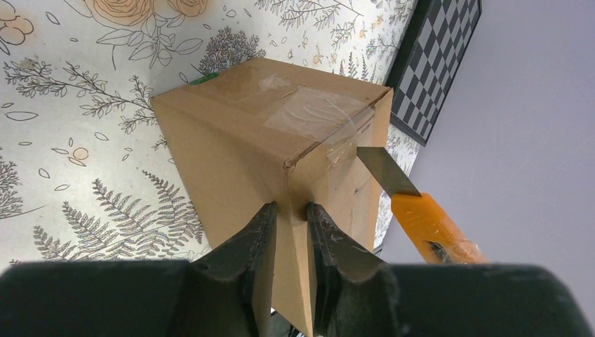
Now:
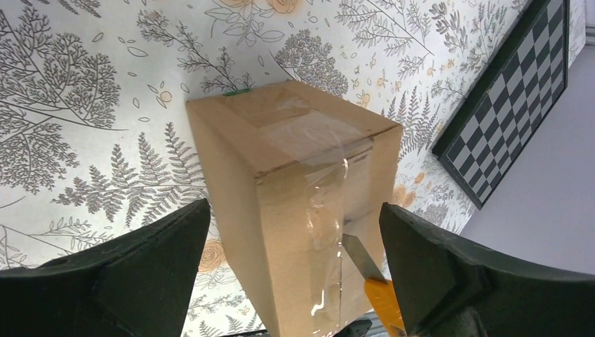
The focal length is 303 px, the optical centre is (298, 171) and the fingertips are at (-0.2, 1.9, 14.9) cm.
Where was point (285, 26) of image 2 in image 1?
[201, 30]
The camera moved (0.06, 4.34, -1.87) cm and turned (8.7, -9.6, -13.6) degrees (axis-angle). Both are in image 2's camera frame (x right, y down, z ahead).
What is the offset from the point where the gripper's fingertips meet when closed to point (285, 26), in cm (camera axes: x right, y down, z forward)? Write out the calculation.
In image 1: (201, 30)
Lens distortion: small
Without the rotation = (201, 30) rotated by (-8.7, 9.6, 13.6) degrees = (285, 74)
Shift in y = 74 - 26 = 48 px
Pixels from centre = 74 - 171 = -97 px
Depth = (focal length · move down - pixels from centre · move ahead) / shift = (303 · 4.34 - (-97) · (-1.87)) / 48 = (1315.02 - 181.39) / 48 = 1133.63 / 48 = 23.6 cm
Right of the camera = (x - centre x) · depth / focal length = (285 - 298) · 23.6 / 303 = -1.0 cm
Down from the camera = (y - centre y) · depth / focal length = (26 - 171) · 23.6 / 303 = -11.3 cm
Offset = (right, down, depth) - fingertips = (-1.0, -11.3, 23.6) - (-0.2, 1.9, 14.9) = (-0.8, -13.2, 8.7) cm
If I closed now, would that point be between the fingertips? no
